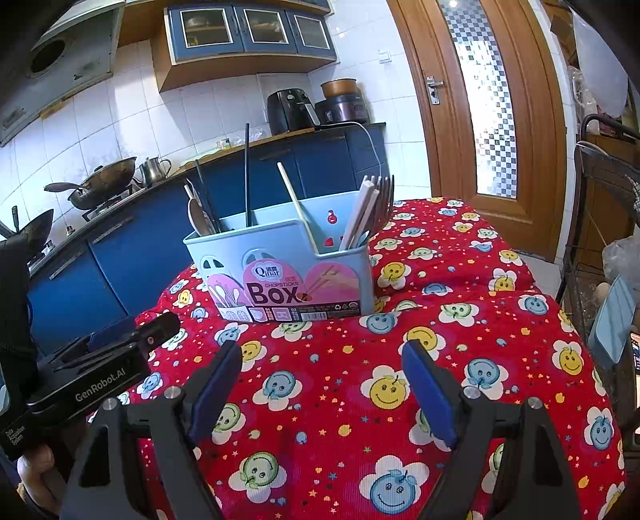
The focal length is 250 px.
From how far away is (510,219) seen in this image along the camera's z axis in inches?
42.17

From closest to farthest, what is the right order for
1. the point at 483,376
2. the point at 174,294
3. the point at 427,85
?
the point at 483,376, the point at 174,294, the point at 427,85

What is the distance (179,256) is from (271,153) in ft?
1.690

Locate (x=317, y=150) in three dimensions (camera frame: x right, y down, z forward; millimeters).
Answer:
(-18, -581, 1015)

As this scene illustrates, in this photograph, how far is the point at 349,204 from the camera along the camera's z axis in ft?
0.783

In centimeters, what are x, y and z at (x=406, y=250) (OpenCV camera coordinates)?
(11.3, -3.7, 31.0)

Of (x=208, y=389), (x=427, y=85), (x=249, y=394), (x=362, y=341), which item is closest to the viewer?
(x=208, y=389)

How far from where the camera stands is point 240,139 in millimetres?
1051

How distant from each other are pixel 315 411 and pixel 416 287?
0.177 metres

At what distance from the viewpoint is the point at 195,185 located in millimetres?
688

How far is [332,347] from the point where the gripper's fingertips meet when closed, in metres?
0.082

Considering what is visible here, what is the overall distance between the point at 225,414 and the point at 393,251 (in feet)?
0.893

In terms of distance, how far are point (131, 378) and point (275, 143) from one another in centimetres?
95.9

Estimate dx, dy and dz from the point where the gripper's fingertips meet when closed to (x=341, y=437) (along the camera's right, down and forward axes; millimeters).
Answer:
(12, 68, 7)

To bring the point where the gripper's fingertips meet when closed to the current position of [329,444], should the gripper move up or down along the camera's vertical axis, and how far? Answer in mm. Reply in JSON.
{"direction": "down", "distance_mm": 72}

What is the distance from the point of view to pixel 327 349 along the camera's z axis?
0.208m

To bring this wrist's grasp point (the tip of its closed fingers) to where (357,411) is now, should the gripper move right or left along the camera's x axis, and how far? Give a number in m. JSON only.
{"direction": "right", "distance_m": 0.024}

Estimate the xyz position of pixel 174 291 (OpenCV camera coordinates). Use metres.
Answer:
(-0.256, 0.024, 0.373)

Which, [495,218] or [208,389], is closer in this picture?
[208,389]

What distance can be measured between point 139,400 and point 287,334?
0.186 metres

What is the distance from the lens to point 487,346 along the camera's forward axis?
159 mm

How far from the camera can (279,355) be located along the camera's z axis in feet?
0.701

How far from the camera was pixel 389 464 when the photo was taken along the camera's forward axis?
0.364 ft

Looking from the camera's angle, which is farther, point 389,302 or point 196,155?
point 196,155

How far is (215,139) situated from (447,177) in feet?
4.441

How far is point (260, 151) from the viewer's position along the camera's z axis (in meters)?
0.817
